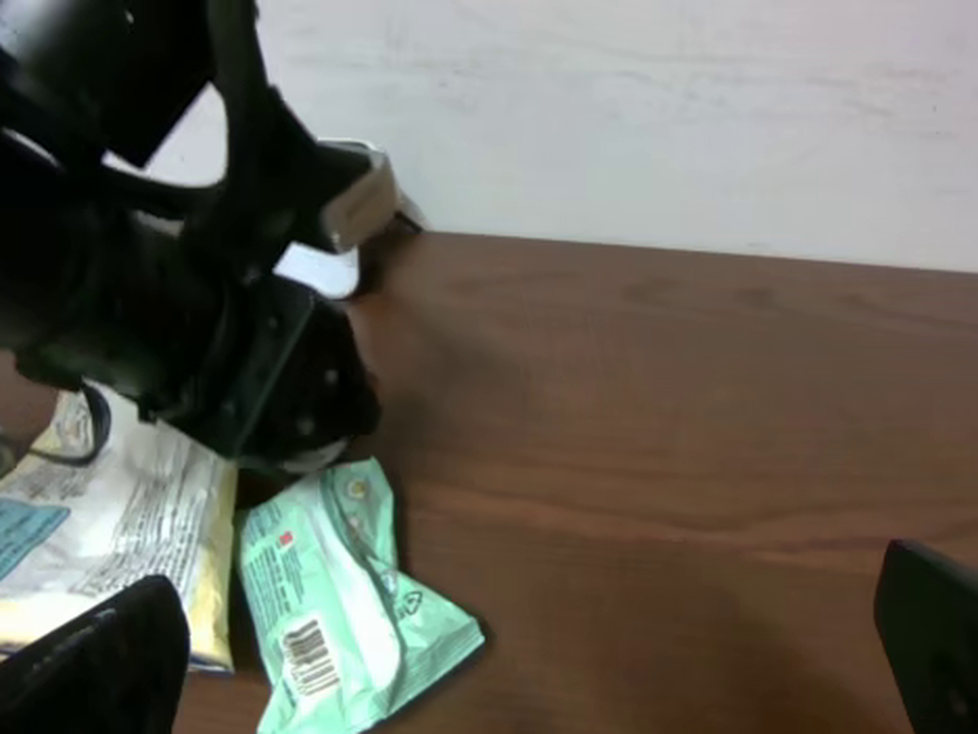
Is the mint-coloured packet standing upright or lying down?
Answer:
Lying down
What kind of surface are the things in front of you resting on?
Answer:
They are resting on a brown surface with a wood-grain look.
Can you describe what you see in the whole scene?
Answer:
A black mechanical device, which looks like part of a robot arm or gripper, fills the upper left of the view. Below it, a mint-green packet with a barcode lies beside a larger white and yellow printed package on a brown wood-look surface. A whitish wall or panel is behind them, and the right side of the surface is mostly empty.
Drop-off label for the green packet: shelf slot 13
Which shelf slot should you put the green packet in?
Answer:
Slot 13
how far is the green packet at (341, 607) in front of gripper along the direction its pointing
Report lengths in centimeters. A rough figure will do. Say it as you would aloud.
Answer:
eleven centimetres
